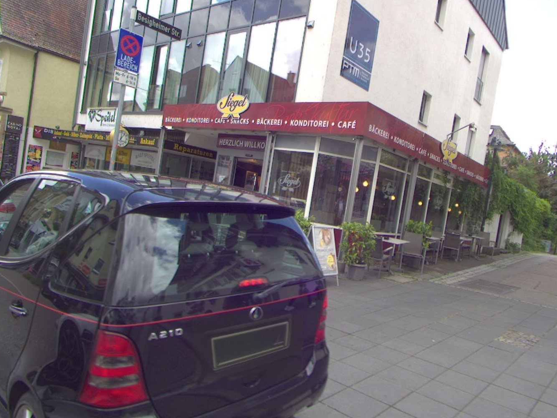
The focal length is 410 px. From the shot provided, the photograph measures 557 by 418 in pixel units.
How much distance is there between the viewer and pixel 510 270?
42.1 ft

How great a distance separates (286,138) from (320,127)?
53.3 inches

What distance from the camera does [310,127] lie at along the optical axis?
976cm

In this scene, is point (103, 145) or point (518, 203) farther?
point (103, 145)

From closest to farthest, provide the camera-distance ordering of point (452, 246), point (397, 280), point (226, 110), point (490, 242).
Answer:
point (397, 280)
point (226, 110)
point (452, 246)
point (490, 242)

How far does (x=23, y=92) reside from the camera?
21530 mm

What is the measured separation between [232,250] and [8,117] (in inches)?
881

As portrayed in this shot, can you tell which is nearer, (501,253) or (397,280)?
(397,280)

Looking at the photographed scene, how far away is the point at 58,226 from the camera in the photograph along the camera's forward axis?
10.4 ft

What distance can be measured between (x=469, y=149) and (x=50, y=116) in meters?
21.6

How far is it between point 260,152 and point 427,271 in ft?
18.6

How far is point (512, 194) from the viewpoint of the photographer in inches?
685

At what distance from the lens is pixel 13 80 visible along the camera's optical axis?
833 inches

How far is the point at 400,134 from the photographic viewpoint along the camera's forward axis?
999 centimetres

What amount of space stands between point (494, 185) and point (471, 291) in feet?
28.9

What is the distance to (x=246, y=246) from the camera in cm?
257

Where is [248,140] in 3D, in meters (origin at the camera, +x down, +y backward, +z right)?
(-1.97, -12.47, -0.87)

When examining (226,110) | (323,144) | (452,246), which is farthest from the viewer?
(452,246)

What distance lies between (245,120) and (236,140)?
1.62 meters

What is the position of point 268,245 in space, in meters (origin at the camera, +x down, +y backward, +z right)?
(0.24, -2.76, -0.06)

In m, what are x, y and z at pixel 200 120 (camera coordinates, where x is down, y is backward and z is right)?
(-2.60, -12.82, -2.36)

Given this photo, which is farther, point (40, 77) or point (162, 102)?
point (40, 77)

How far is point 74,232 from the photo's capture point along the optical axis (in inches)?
111
